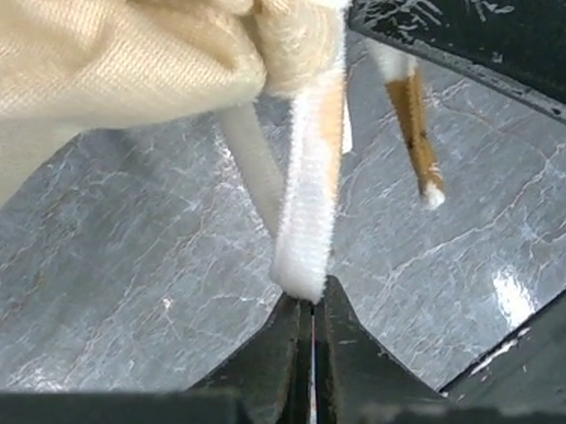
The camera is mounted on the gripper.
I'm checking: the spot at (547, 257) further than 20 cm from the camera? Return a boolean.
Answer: true
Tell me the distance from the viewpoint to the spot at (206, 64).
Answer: 9.2 cm
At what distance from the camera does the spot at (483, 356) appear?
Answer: 31.3 cm
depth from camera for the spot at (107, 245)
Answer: 23.5 cm
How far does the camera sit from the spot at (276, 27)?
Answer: 9.3 cm
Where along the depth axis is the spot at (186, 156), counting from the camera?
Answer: 23.9 cm
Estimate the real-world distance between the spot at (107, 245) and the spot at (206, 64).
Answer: 15.7 cm
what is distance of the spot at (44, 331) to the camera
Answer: 23.2 cm
